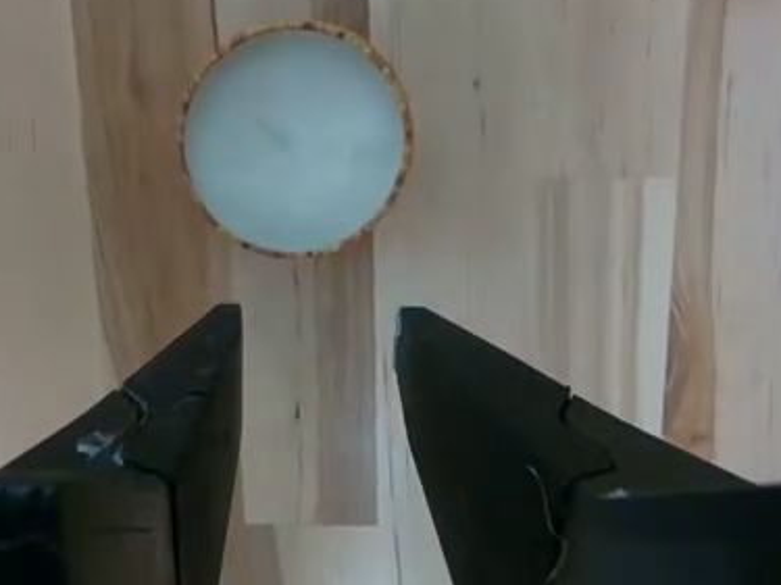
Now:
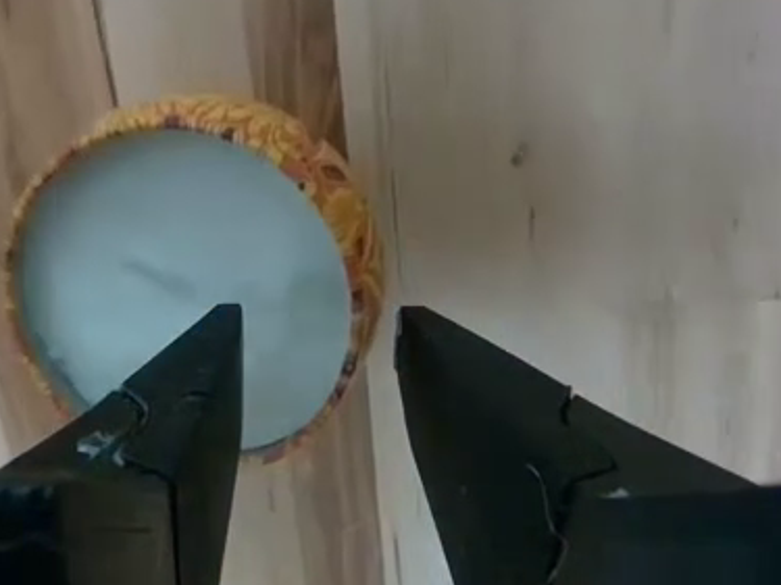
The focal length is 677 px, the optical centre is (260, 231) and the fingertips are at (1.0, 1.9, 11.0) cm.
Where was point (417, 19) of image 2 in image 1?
out of view
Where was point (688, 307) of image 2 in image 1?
[574, 181]
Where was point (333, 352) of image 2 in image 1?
[381, 190]
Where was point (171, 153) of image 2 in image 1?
[302, 48]
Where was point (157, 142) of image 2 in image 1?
[294, 40]
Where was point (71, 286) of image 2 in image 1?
[216, 145]
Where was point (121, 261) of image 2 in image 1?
[253, 121]
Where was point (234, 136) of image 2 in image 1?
[344, 36]
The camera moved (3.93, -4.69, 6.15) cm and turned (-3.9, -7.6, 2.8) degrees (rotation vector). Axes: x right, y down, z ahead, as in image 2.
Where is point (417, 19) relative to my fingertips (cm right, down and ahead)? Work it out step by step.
In image 1: out of view, so can't triangulate
Depth ≈ 12.1 cm
Right of the camera = (x - centre x) * depth / focal length = (417 - 260) * 12.1 / 677 = 2.8 cm
Down from the camera = (y - centre y) * depth / focal length = (19 - 231) * 12.1 / 677 = -3.8 cm
Offset = (right, down, depth) - fingertips = (2.8, -3.8, 12.1) - (1.0, 1.9, 11.0) = (1.8, -5.7, 1.1) cm
Between the fingers? no
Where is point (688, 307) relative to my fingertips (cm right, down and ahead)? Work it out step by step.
In image 1: (574, 181)
Lens distortion: small
Corrected for the turn = (574, 181) rotated by (3.9, 7.6, -2.8) degrees = (690, 110)
Shift in y = 110 - 307 = -197 px
Pixels from centre = 110 - 231 = -121 px
Depth = (focal length * move down - pixels from centre * move ahead) / shift = (677 * (-4.69) - (-121) * 6.15) / (-197) = (-3175.13 - (-744.15)) / (-197) = -2430.98 / (-197) = 12.3 cm
Right of the camera = (x - centre x) * depth / focal length = (688 - 260) * 12.3 / 677 = 7.8 cm
Down from the camera = (y - centre y) * depth / focal length = (307 - 231) * 12.3 / 677 = 1.4 cm
Offset = (right, down, depth) - fingertips = (7.8, 1.4, 12.3) - (1.0, 1.9, 11.0) = (6.8, -0.5, 1.3) cm
Between the fingers? no
